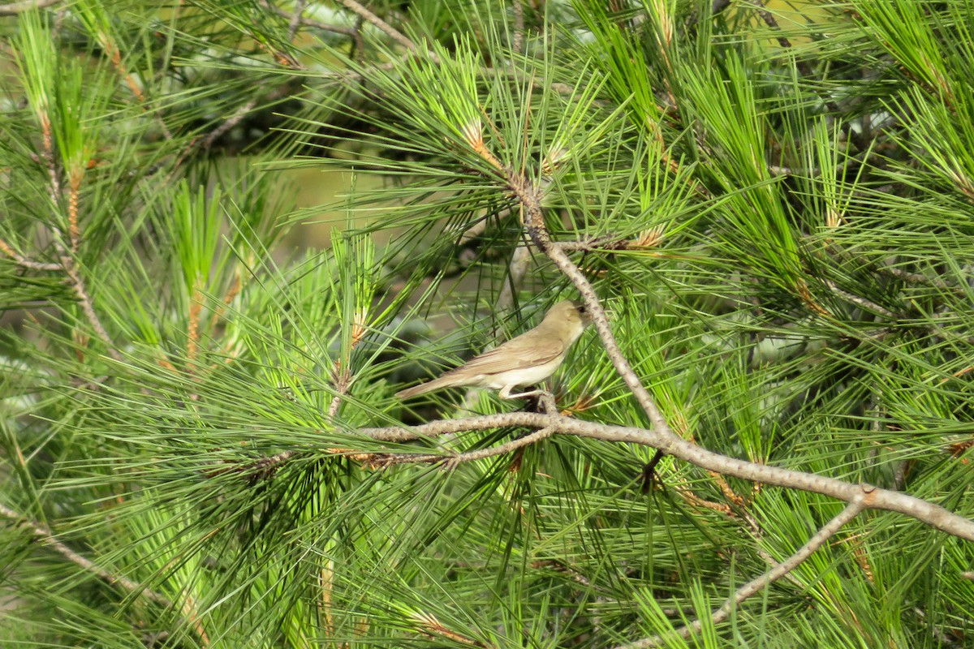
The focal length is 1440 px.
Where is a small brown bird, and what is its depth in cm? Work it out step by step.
Position in the image: (518, 356)
Edge pixels: (399, 397), (590, 320)
Span in the image = √((590 - 399)² + (397 - 320)²) = 206 px
Real span ≈ 15.0 cm
Distance = focal length · real span / span in the image = 1440 · 15.0 / 206 = 104.9 cm
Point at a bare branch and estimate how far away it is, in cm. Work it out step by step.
Position in the image: (463, 455)
Edge pixels: (376, 465), (553, 432)
Span in the image = √((553 - 376)² + (465 - 432)²) = 180 px
Real span ≈ 9.5 cm
Distance = focal length · real span / span in the image = 1440 · 9.5 / 180 = 76.0 cm
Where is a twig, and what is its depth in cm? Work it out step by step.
Position in the image: (586, 295)
Edge pixels: (508, 170), (672, 437)
Span in the image = √((672 - 508)² + (437 - 170)²) = 313 px
Real span ≈ 16.7 cm
Distance = focal length · real span / span in the image = 1440 · 16.7 / 313 = 76.8 cm
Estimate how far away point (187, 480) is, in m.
0.764
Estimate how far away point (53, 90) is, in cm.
104.6
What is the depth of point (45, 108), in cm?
104.6
